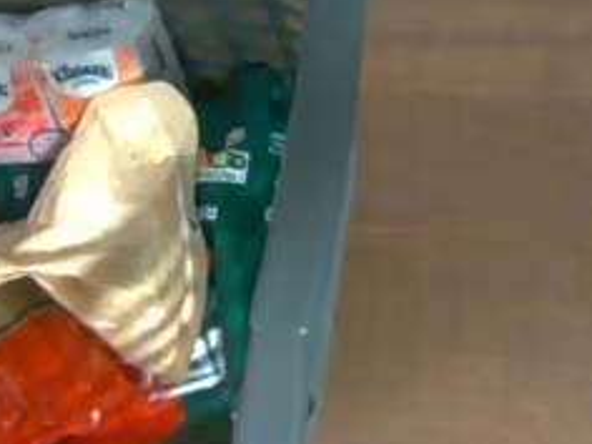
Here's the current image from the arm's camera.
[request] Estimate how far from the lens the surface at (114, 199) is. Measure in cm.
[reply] I'd estimate 39.8 centimeters.
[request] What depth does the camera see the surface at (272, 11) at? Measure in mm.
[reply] 410 millimeters.
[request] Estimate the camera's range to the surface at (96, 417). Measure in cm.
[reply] I'd estimate 41.5 centimeters.
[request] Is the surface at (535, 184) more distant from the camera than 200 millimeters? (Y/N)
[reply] Y
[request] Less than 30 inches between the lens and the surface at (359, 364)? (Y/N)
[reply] Y
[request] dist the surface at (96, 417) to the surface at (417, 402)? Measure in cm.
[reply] It comes to 17.8 centimeters.
